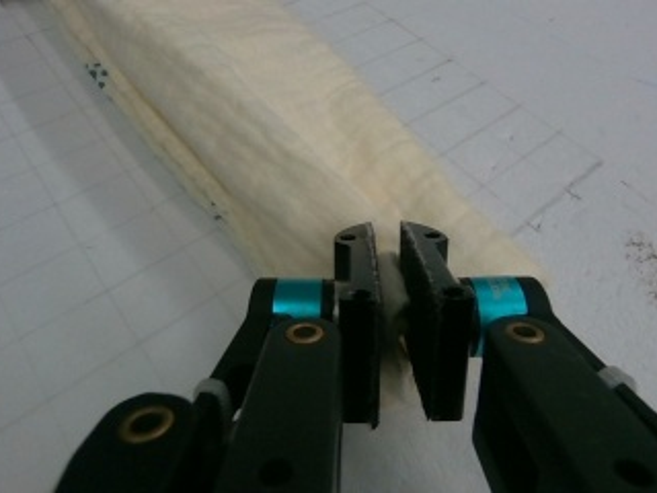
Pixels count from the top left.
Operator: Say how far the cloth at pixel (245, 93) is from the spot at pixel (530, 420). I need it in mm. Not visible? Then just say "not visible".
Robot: 114
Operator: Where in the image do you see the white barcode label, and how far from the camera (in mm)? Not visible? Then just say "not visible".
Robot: not visible
